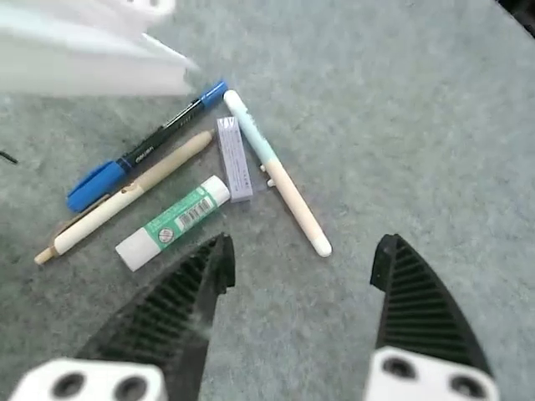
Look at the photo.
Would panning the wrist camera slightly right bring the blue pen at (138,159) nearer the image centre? No.
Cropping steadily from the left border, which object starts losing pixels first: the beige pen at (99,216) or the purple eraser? The beige pen.
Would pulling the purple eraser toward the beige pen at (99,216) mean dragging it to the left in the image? Yes.
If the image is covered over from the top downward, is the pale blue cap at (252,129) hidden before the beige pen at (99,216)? Yes.
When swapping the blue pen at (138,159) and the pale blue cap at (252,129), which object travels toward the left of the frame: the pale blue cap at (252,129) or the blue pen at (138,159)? The pale blue cap.
